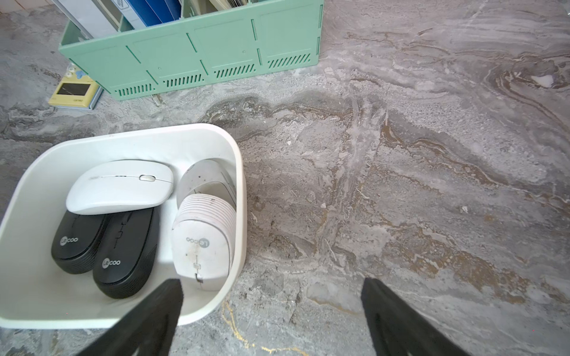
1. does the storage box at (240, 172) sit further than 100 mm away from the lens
Yes
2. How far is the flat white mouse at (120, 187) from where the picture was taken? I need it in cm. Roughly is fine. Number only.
22
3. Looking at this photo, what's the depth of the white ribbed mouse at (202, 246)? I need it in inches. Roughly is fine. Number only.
7
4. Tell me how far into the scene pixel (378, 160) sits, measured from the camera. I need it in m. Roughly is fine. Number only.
0.24
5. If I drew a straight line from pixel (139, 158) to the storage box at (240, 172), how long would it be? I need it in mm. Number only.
157
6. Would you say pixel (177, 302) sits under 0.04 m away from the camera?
No
